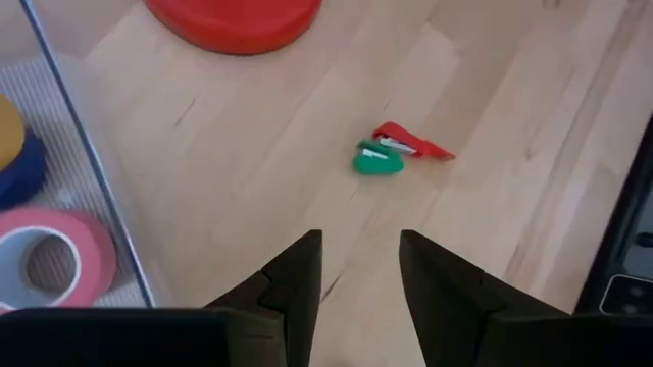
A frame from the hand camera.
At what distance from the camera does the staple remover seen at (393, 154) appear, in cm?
27.4cm

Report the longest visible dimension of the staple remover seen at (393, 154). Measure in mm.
39mm

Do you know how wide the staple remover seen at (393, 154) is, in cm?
2.5cm

